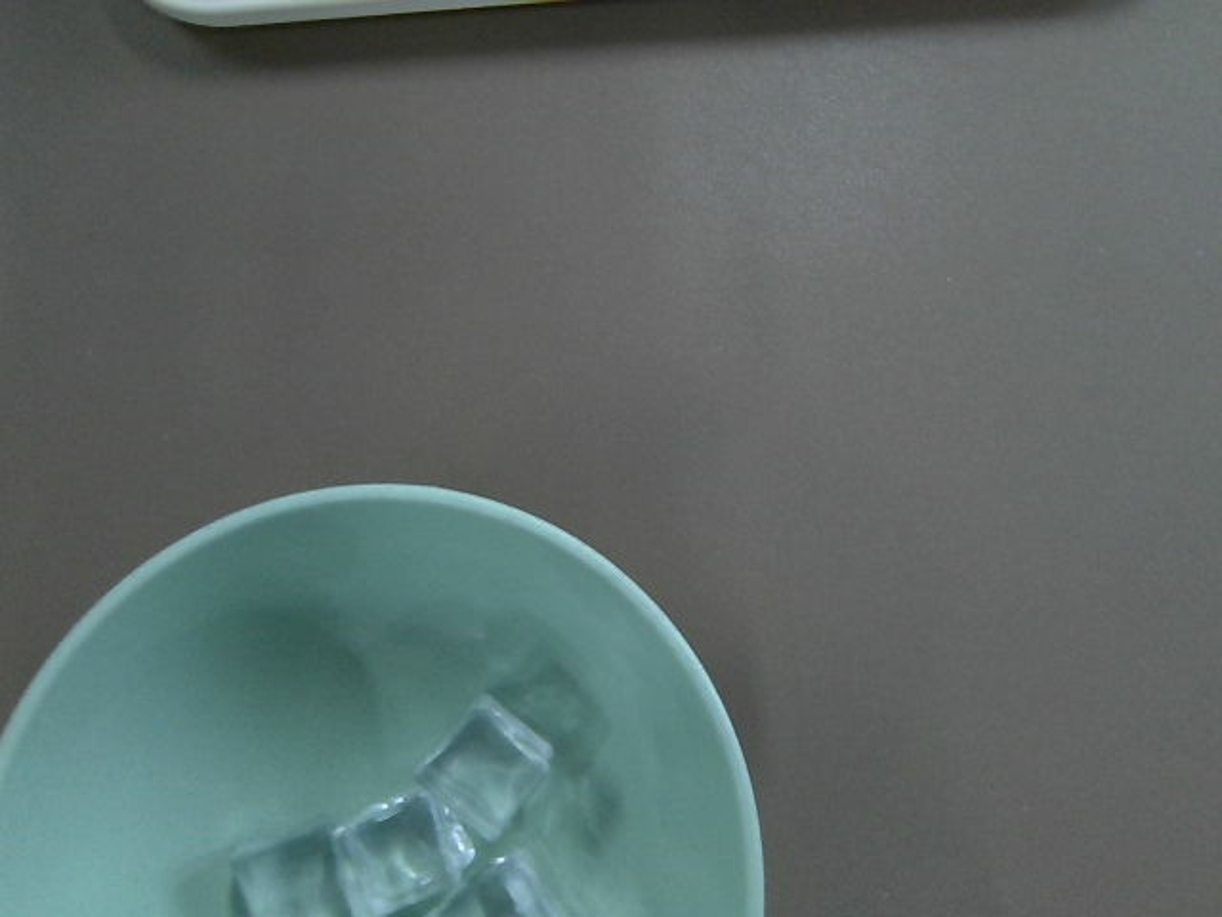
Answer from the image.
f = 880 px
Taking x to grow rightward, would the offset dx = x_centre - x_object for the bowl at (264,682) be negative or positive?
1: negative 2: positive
2
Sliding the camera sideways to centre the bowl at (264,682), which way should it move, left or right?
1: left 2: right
1
